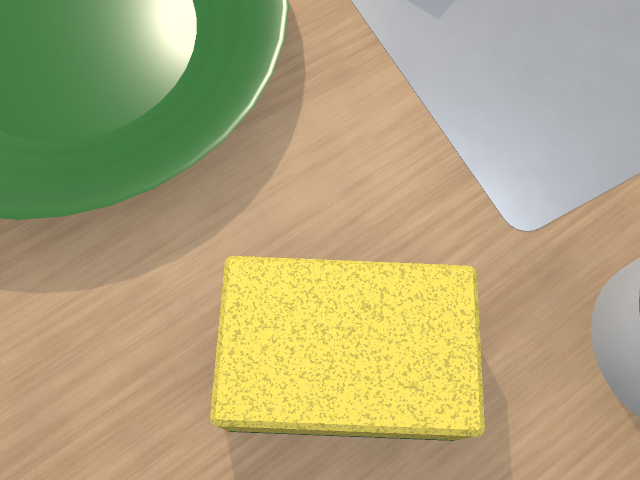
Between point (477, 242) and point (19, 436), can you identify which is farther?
point (477, 242)

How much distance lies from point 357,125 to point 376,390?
13.2cm

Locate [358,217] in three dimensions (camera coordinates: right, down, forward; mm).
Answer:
(17, -10, 274)

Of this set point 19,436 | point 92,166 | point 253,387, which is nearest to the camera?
point 253,387

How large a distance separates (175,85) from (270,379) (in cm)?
15.3

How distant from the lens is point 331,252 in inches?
10.57

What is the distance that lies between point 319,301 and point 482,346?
0.079 meters

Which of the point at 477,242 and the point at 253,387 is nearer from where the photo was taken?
the point at 253,387

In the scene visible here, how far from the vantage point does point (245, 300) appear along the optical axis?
22.0cm

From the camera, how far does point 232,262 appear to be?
225mm

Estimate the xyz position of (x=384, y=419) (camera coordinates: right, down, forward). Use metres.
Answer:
(0.022, 0.060, 0.207)

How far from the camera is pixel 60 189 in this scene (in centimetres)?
25.8

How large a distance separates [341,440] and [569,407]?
0.092 metres

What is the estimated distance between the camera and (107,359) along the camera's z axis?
0.251 meters

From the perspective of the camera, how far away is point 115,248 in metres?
0.267

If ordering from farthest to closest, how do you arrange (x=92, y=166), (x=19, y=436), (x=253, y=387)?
(x=92, y=166) → (x=19, y=436) → (x=253, y=387)

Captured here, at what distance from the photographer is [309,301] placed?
22.0 centimetres

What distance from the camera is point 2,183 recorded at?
260 mm

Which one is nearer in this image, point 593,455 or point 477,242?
point 593,455

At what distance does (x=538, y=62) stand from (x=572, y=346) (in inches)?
5.48

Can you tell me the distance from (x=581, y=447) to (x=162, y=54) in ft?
0.826

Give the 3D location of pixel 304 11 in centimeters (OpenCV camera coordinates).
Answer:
(-0.8, -11.5, 31.2)

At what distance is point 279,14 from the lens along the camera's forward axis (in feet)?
0.932
